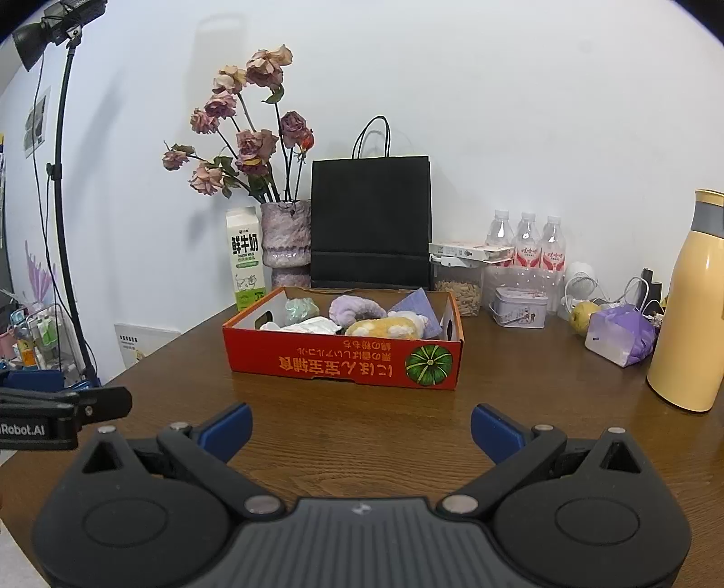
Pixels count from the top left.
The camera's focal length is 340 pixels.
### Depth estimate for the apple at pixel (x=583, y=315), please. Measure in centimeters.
53.9 cm.

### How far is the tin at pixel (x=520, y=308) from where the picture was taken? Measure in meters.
0.606 m.

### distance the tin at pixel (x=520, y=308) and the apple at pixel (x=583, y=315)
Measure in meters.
0.132 m.

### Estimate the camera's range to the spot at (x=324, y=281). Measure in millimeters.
724 mm.

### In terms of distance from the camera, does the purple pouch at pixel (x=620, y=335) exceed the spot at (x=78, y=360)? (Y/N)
N.

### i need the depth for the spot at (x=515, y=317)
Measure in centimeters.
61.3 cm.

